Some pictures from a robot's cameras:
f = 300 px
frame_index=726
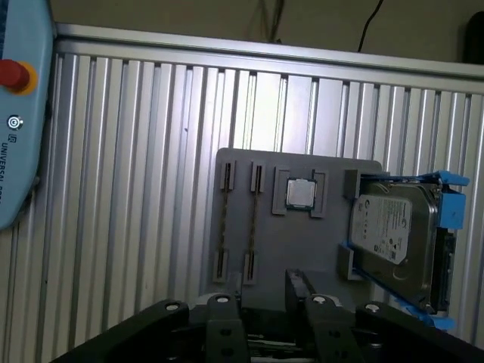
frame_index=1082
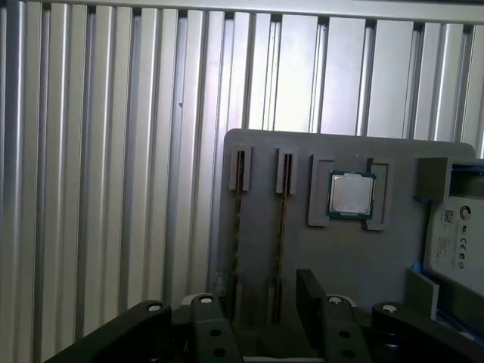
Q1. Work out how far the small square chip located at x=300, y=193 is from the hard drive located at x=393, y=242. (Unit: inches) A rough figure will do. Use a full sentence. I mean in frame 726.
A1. The Euclidean distance from the small square chip located at x=300, y=193 to the hard drive located at x=393, y=242 measures 5 in.

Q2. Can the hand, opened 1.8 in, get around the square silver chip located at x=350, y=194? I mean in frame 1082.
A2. Yes.

